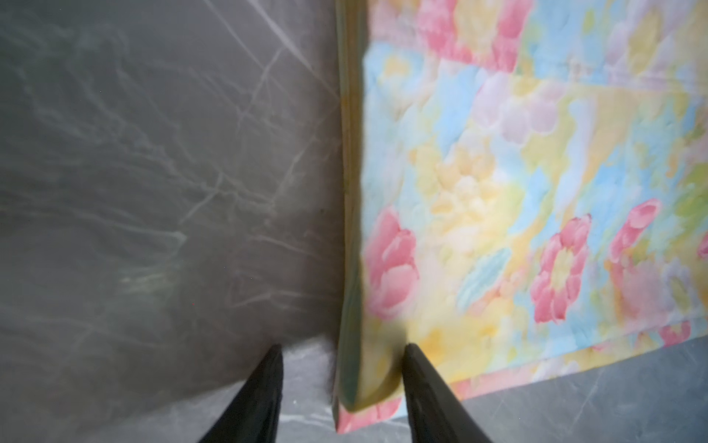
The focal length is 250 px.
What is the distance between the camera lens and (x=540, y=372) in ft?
0.450

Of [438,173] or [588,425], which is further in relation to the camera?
[588,425]

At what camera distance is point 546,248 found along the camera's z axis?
0.370 feet

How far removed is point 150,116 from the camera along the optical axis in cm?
7.2

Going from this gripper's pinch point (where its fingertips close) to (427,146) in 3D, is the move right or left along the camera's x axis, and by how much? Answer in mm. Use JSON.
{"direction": "right", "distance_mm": 29}

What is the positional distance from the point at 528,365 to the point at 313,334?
116 mm

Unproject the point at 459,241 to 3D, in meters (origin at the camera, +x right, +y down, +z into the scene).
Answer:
(0.045, 0.009, 0.097)

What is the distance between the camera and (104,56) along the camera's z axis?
0.066 m

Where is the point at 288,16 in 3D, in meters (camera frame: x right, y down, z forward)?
(-0.018, -0.059, 0.077)

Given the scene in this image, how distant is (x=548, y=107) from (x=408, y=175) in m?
0.063

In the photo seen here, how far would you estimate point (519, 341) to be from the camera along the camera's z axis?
0.121 meters

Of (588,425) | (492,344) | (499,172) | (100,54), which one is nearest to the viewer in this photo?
(100,54)

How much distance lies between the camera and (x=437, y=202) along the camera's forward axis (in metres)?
0.090

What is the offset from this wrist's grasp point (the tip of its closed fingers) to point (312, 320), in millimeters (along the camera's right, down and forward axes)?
(-13, -12, 6)

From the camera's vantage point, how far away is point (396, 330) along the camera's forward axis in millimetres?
94

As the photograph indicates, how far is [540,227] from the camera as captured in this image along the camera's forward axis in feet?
0.355

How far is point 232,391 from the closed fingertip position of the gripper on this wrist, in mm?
44

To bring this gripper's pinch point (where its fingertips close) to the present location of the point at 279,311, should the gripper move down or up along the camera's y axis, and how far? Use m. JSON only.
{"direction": "up", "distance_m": 0.017}

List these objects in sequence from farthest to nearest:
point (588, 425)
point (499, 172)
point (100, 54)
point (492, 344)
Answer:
point (588, 425) → point (492, 344) → point (499, 172) → point (100, 54)

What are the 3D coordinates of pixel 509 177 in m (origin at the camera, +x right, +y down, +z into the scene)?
(0.064, -0.014, 0.096)

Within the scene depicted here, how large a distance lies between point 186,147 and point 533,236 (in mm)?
138

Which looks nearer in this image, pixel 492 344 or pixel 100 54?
pixel 100 54

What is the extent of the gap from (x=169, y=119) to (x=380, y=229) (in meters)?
0.072

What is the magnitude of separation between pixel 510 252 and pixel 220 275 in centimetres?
11.6

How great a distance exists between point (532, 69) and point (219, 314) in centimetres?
13.8

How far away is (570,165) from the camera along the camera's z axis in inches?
4.14

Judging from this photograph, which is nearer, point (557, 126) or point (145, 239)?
point (145, 239)
